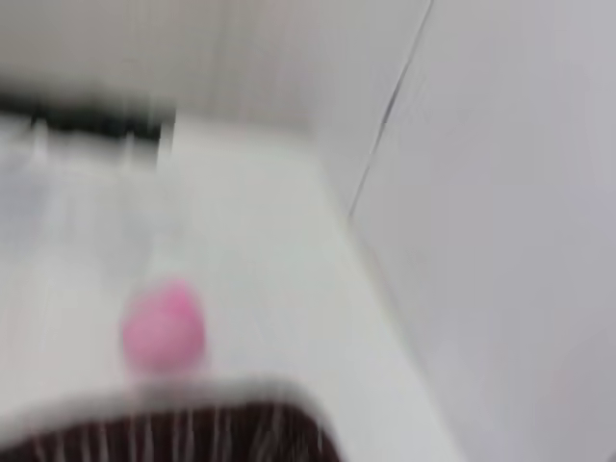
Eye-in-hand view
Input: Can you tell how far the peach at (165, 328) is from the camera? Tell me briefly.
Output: It's roughly 46.6cm from the lens.
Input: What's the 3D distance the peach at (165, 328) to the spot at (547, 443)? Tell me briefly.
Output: I get 30.1cm.
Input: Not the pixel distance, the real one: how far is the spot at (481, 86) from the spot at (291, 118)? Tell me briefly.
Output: roughly 42.3cm
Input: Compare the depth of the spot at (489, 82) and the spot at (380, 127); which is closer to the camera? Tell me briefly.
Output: Closer: the spot at (489, 82)
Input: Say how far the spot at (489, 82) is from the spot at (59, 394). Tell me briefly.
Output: It comes to 41.7cm.
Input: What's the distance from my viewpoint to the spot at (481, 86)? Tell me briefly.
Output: That's 49.7cm.
